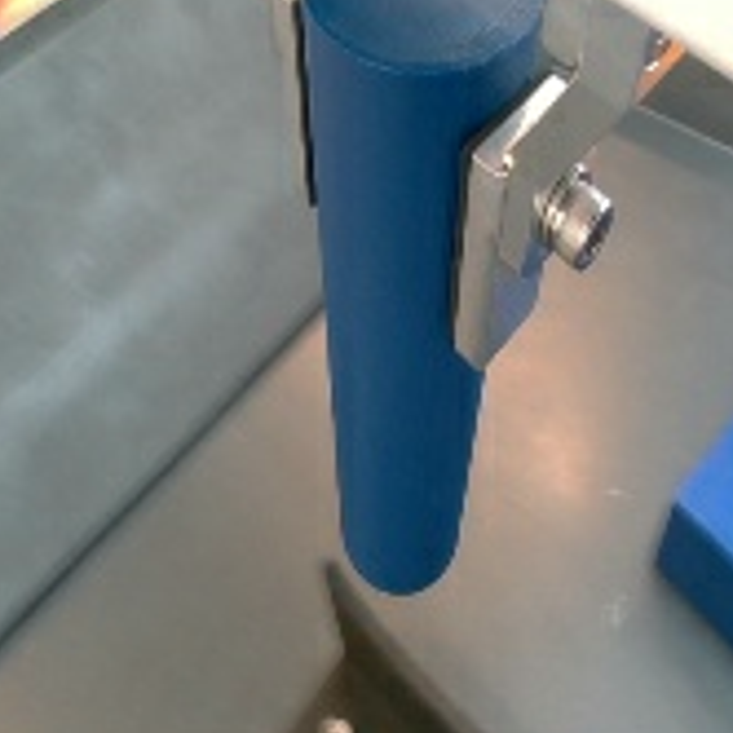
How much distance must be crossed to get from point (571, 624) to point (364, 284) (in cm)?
27.2

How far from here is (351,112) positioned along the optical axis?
0.112 m

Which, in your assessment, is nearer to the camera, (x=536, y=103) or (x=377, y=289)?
(x=536, y=103)

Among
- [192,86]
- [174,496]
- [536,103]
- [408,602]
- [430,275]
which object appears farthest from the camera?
[192,86]

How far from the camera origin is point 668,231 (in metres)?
0.491

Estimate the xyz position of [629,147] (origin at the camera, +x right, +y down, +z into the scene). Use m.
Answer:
(0.208, -0.130, 0.540)

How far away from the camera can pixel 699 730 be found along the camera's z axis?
1.066 ft

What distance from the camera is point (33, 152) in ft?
1.375

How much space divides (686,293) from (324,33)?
0.417 metres

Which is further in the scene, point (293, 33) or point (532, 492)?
point (532, 492)

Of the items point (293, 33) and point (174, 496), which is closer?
point (293, 33)

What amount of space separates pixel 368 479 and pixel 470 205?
0.256 feet

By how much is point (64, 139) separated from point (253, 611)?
0.246 m

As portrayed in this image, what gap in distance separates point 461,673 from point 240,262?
0.245 metres

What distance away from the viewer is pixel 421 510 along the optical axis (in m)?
0.184

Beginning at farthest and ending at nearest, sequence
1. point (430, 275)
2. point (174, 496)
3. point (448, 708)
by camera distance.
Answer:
1. point (174, 496)
2. point (448, 708)
3. point (430, 275)

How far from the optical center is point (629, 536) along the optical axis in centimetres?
37.8

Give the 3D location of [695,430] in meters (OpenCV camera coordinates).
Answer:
(0.197, 0.029, 0.407)

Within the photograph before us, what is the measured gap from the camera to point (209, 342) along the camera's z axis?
45.3 cm

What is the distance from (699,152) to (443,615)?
351 mm

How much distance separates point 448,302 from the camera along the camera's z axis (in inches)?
5.36

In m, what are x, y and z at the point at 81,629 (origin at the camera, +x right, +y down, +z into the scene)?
(-0.160, 0.111, 0.388)

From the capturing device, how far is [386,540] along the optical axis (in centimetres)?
19.4
